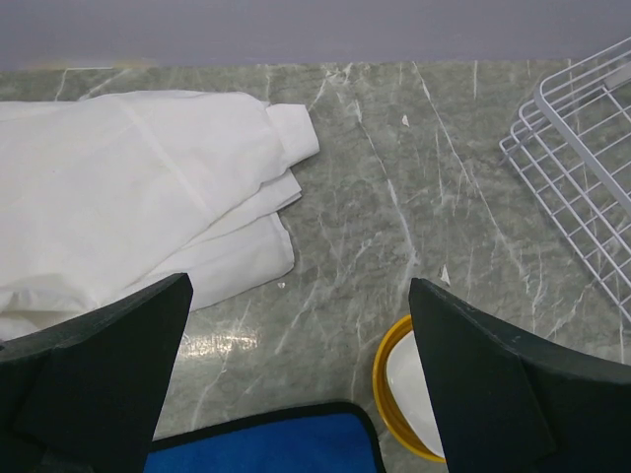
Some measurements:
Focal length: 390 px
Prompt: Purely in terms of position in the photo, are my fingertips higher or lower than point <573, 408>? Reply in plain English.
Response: The fingertips are higher in the photo.

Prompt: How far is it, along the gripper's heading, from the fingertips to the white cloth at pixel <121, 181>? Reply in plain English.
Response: Looks like 0.196m.

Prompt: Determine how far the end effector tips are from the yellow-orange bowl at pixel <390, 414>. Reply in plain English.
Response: It's 0.225m.

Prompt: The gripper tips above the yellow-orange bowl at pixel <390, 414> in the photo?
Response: Yes.

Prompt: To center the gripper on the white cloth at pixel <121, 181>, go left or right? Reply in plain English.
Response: Left, that's it.

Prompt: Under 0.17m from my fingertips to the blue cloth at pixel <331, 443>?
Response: No.

